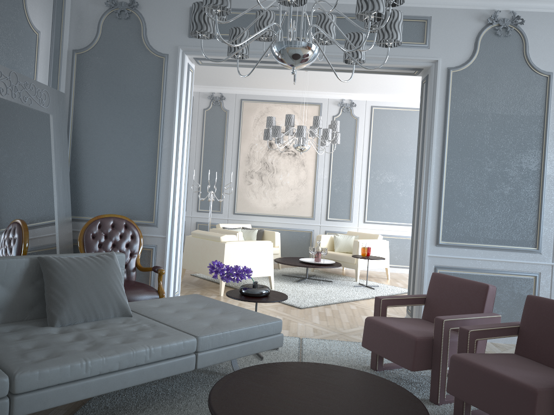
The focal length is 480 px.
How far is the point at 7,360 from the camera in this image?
5.90 ft

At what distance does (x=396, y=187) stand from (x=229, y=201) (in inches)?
104

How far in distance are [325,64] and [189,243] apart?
8.61 ft

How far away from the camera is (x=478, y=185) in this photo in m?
3.84

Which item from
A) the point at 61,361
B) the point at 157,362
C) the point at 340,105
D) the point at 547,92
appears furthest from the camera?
the point at 340,105

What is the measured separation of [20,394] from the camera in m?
1.70

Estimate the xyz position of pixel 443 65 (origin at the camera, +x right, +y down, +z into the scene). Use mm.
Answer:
(1339, -1076, 3862)

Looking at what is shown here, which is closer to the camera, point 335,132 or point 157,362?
point 157,362

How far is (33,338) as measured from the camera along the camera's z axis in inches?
81.1

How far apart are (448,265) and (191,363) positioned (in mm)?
2424

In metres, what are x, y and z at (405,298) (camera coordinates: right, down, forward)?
(0.82, 0.63, 3.05)

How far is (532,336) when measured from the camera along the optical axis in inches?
94.7

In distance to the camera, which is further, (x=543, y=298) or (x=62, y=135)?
(x=62, y=135)

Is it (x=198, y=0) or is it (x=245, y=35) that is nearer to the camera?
(x=245, y=35)

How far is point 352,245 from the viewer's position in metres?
6.90

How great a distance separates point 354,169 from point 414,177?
36.9 inches

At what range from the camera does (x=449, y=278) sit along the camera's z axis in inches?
118

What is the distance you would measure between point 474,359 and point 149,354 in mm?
1462

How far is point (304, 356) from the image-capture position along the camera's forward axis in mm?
3169

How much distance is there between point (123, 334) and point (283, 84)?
553cm

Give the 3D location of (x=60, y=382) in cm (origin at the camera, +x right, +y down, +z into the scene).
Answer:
(-81, 68, 178)

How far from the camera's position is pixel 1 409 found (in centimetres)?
164

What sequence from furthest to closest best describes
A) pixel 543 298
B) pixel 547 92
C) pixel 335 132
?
pixel 335 132, pixel 547 92, pixel 543 298
